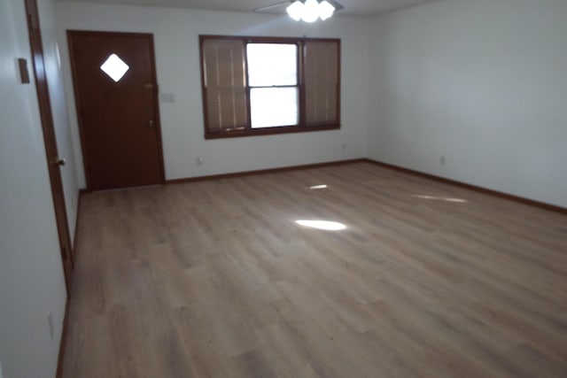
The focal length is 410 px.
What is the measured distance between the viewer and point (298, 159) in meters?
6.94

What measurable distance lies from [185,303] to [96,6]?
433 cm

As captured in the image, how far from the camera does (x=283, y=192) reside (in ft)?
18.2

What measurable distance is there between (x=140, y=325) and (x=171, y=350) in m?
0.37

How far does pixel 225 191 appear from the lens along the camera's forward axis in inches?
223

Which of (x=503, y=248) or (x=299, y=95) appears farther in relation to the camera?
(x=299, y=95)

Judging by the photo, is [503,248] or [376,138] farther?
[376,138]

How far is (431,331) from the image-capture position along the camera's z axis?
7.92 feet

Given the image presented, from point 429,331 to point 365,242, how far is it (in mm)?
1414

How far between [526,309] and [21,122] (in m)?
3.11

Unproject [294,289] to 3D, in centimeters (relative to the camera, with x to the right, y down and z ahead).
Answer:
(8, 73, 294)

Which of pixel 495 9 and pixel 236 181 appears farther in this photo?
pixel 236 181

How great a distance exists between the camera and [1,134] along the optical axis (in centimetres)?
152

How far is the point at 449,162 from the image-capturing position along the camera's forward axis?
5.77m

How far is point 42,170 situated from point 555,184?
488 cm

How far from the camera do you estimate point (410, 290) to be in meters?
2.88

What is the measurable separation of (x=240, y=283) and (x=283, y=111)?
4.22 meters

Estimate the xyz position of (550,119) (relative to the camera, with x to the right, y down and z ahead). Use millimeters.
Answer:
(2903, -761, 4426)

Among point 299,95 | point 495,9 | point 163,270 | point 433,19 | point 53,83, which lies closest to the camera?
point 163,270

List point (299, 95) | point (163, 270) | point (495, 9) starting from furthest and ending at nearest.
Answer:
point (299, 95) → point (495, 9) → point (163, 270)

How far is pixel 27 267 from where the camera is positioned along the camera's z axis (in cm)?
168

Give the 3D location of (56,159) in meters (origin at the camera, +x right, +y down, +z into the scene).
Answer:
(-1.66, -0.21, 2.97)

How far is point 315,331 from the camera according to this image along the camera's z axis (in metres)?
2.44
